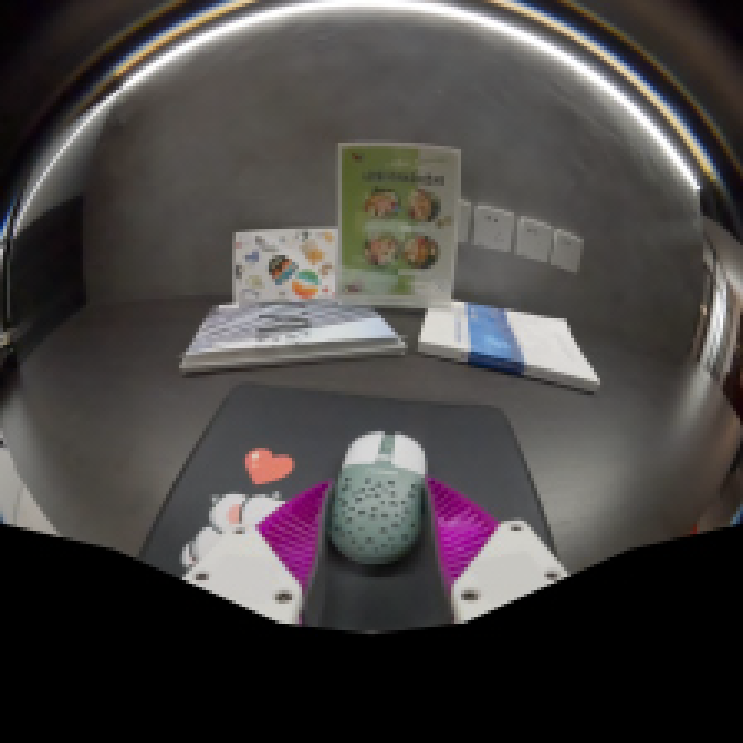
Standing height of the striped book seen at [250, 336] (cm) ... 2
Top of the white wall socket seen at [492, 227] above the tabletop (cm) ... 23
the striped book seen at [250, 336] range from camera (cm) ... 37
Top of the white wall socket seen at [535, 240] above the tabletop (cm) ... 23
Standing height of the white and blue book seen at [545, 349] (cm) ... 3
